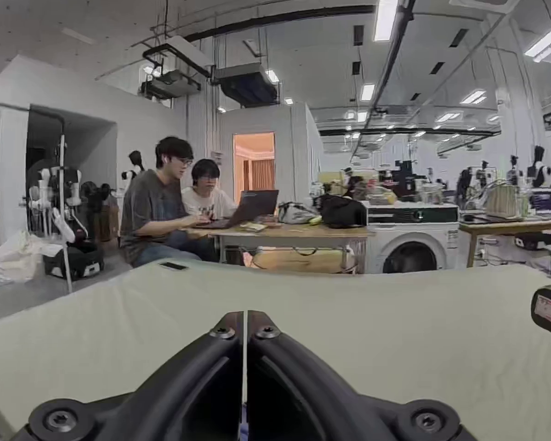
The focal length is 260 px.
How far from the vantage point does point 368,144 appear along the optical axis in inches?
318.94

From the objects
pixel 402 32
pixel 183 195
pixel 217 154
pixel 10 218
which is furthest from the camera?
pixel 217 154

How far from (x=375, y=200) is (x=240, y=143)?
18.323ft

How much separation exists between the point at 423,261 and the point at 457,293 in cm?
63.5

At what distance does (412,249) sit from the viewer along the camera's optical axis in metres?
1.434

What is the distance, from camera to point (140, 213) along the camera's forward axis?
137.3 centimetres

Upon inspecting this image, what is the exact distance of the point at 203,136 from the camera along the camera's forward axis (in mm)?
5992

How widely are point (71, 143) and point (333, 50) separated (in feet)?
24.292

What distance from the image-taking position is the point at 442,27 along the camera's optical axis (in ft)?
15.538

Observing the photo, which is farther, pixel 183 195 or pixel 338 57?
pixel 338 57

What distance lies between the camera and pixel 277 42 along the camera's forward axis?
612.7cm

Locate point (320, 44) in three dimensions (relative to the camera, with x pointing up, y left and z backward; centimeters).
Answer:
(493.5, -143.8, -631.7)

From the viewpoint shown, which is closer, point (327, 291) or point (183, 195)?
point (327, 291)

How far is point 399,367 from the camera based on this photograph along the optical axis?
0.482 meters

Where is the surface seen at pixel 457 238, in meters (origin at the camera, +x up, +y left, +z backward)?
(-0.125, -1.075, -1.323)

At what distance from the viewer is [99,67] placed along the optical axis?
5.298 metres

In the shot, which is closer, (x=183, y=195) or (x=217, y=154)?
(x=183, y=195)

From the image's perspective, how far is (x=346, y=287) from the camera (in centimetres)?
99.3

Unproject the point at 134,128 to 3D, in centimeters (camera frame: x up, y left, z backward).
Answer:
(186.7, 286.1, -459.4)

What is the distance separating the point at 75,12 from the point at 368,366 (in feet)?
23.728

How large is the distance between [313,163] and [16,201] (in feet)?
21.651

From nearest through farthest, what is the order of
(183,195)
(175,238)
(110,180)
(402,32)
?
1. (175,238)
2. (183,195)
3. (402,32)
4. (110,180)

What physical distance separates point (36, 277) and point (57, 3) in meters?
5.635
